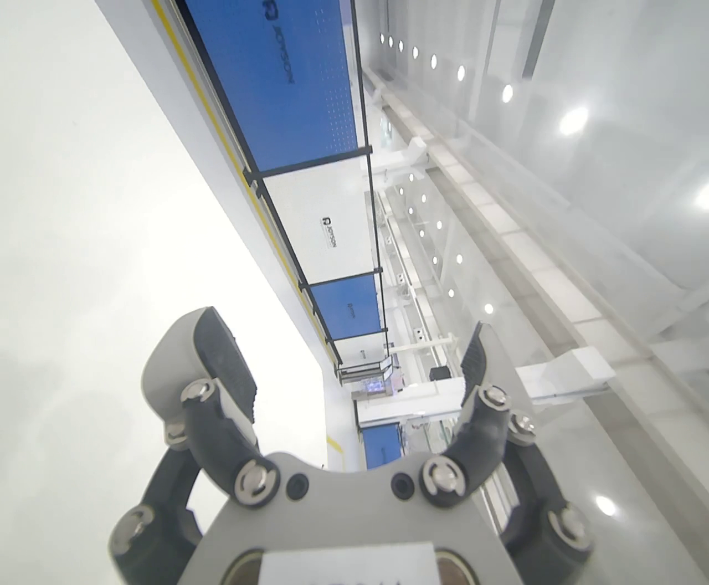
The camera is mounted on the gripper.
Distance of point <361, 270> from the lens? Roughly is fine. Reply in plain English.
2.2m from the camera.
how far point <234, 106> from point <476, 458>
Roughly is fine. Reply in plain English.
Around 1.9m.
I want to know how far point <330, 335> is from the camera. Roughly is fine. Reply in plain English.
Roughly 2.9m from the viewpoint.
